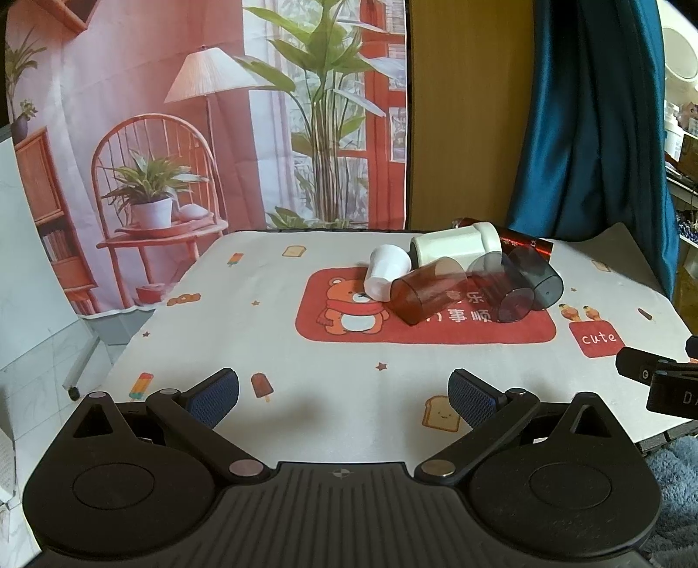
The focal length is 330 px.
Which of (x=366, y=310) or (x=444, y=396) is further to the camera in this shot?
(x=366, y=310)

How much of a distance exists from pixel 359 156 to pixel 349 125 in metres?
0.08

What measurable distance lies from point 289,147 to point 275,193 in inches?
5.04

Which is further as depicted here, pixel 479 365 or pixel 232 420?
pixel 479 365

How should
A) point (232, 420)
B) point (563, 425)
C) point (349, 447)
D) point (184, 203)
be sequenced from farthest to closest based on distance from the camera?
1. point (184, 203)
2. point (232, 420)
3. point (349, 447)
4. point (563, 425)

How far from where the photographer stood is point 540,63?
399 millimetres

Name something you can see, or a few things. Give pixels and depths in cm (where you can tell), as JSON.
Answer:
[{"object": "dark red tube", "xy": [523, 239], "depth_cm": 49.1}, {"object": "table mat", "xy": [262, 341], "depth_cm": 40.3}, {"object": "large white cup", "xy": [456, 245], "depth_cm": 45.9}, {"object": "brown see-through cup", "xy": [425, 291]}, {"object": "small white cup", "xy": [386, 271], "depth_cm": 43.9}]

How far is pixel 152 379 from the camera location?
34.5 centimetres

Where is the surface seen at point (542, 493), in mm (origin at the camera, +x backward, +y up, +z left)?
(-46, -39, -39)

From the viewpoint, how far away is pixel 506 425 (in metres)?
0.07

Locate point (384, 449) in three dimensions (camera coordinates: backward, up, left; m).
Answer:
(-0.279, -0.144, -0.038)

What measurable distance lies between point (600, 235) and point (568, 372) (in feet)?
1.52

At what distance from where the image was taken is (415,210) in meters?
0.83

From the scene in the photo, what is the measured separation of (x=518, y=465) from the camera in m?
0.06

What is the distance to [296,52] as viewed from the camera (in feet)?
1.91

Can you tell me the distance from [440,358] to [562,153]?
481mm

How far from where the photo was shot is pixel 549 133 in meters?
0.47

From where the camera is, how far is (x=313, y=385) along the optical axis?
34.5 centimetres
